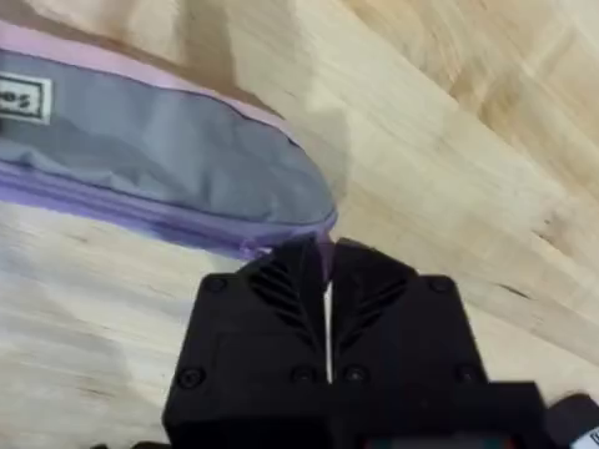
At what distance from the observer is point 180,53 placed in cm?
26.0

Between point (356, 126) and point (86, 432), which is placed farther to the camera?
point (86, 432)

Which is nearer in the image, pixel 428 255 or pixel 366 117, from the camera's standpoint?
pixel 366 117

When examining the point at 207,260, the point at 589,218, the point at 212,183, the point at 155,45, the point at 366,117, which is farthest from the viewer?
the point at 589,218

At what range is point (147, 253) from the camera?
12.52 inches

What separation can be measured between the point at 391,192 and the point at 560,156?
0.158m

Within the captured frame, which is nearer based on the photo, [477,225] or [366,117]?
[366,117]

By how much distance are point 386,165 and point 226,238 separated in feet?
0.533

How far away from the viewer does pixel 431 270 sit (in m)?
0.400

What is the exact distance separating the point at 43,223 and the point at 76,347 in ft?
0.341

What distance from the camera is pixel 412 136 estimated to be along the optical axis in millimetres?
327

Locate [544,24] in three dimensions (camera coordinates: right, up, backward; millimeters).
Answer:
(172, 141, -310)

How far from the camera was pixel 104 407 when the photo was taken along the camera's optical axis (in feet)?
1.238

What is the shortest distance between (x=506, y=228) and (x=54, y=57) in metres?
0.360

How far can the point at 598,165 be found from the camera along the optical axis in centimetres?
39.2

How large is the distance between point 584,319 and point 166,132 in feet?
1.678

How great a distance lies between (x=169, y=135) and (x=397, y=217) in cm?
20.7

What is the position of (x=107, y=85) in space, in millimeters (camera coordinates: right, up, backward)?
(-86, 63, -209)

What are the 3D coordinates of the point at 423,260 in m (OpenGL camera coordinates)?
(0.108, -0.031, -0.392)

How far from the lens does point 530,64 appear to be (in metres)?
0.323

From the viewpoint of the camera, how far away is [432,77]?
308mm

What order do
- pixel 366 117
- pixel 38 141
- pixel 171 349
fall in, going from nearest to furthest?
pixel 38 141 → pixel 366 117 → pixel 171 349

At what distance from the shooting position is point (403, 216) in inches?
14.23
